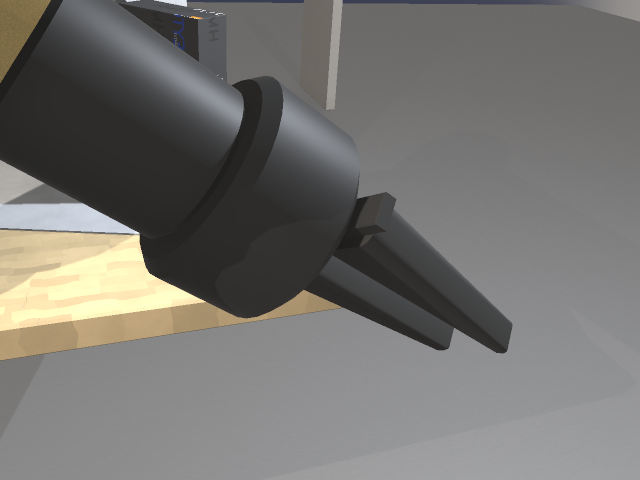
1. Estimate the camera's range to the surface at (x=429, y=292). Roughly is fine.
251 mm
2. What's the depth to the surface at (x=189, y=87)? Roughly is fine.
200 mm
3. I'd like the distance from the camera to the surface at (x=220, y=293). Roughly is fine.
221 mm
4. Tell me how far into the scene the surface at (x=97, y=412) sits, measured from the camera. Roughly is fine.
1180 mm
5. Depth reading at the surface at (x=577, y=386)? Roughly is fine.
1325 mm
